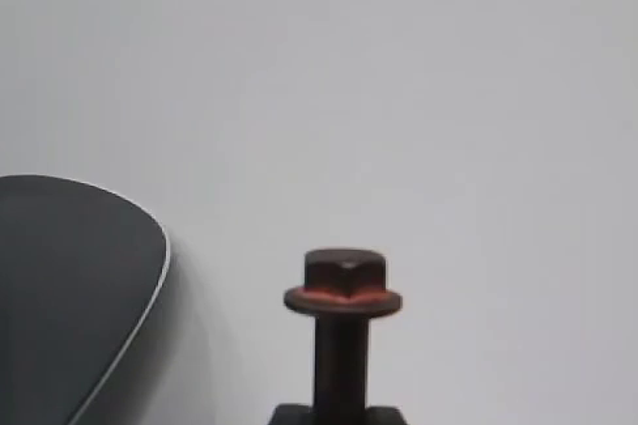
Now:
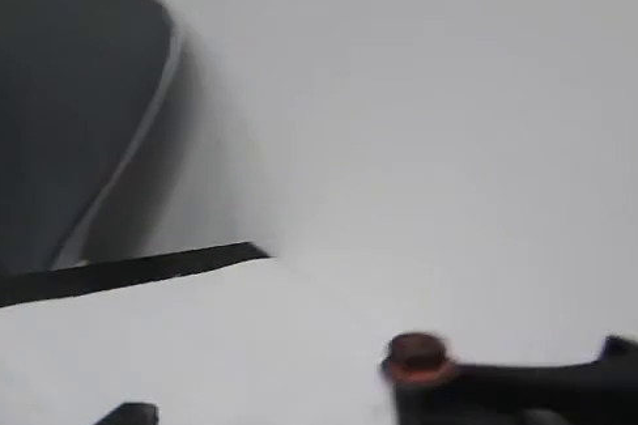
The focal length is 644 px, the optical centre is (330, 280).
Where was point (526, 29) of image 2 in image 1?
[467, 243]
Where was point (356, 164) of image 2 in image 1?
hidden
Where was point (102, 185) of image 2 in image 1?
[78, 401]
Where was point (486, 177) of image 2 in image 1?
[451, 373]
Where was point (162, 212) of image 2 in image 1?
[139, 419]
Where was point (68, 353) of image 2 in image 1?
out of view
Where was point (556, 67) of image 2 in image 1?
[499, 274]
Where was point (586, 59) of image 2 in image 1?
[524, 267]
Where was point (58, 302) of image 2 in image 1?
out of view
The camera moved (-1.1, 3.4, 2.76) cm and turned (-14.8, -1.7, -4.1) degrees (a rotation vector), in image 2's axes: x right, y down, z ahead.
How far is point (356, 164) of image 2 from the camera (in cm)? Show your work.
Match in image 1: hidden, so can't triangulate
Depth by eye ≈ 72.2 cm
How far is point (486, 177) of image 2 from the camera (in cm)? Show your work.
Match in image 1: (451, 373)
Lens distortion: small
Without the rotation = (451, 373) rotated by (14.8, 1.7, 4.1) degrees = (469, 215)
Shift in y = 215 - 177 = 38 px
Pixels from centre = 215 - 280 = -65 px
Depth = (focal length · move down - pixels from centre · move ahead) / shift = (644 · 3.4 - (-65) · 2.76) / 38 = (2189.6 - (-179.4)) / 38 = 2369 / 38 = 62.3 cm
